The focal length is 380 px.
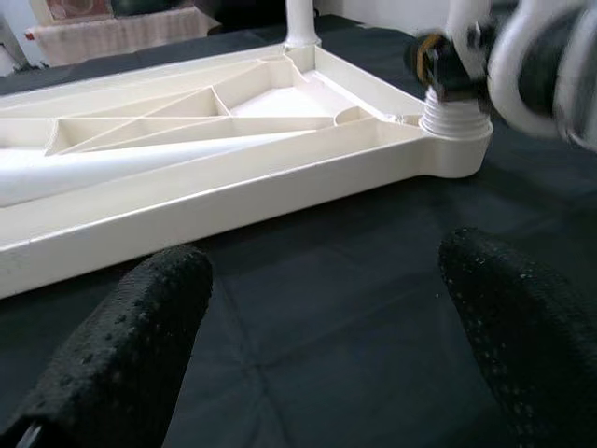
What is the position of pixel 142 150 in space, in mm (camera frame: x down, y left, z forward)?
(-53, 116, 279)

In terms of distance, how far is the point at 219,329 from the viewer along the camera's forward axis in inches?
7.54

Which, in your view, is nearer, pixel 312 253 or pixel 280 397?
pixel 280 397

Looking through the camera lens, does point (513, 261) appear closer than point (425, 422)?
Yes

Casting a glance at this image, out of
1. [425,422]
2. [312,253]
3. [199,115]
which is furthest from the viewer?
[199,115]

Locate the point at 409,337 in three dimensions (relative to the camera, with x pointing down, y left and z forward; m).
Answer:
(0.054, -0.052, 0.179)

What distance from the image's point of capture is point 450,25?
0.23 meters

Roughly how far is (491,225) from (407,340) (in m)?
0.10

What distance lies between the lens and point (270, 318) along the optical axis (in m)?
0.19

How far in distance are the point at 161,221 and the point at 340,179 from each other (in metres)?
0.12

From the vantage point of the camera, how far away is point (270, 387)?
6.47 inches

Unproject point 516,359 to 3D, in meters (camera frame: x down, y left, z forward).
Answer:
(0.026, -0.040, 0.070)

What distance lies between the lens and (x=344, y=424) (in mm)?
151

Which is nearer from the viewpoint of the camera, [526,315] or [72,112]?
[526,315]

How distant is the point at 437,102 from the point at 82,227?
236mm

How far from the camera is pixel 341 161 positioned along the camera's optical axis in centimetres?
25.2

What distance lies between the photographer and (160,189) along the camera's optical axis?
25.9cm

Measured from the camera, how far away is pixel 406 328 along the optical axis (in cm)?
18.3

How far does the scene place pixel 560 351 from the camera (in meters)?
0.06

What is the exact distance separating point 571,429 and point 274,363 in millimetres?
129

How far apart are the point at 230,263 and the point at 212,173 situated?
75mm

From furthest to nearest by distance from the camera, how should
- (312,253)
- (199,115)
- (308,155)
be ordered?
(199,115) → (308,155) → (312,253)

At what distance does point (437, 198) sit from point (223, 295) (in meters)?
0.16
